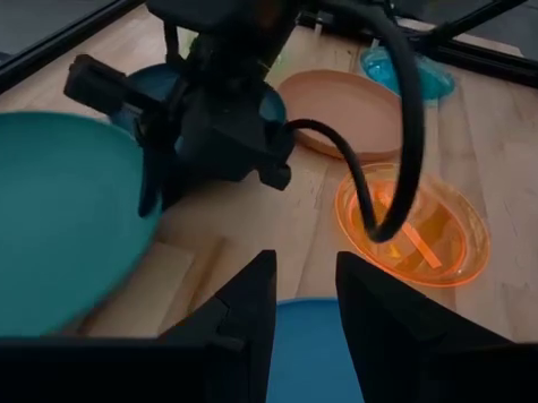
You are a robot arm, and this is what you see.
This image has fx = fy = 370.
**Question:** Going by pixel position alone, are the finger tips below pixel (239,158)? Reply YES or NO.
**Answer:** YES

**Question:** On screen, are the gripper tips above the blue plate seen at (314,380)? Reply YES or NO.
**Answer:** YES

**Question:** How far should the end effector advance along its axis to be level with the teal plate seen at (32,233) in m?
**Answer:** 0.164 m

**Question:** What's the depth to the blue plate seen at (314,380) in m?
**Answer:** 0.248 m

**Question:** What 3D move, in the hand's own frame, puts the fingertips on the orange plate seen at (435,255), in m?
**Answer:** Right: 0.141 m, then down: 0.109 m, then forward: 0.220 m

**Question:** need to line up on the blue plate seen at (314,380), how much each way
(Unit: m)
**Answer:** Right: 0.014 m, then down: 0.141 m

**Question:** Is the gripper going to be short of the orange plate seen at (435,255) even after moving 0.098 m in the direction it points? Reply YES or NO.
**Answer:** YES

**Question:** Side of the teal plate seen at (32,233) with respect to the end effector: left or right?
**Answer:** Left

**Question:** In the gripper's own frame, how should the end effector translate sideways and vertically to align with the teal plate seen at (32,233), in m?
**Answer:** Left: 0.203 m, then down: 0.062 m

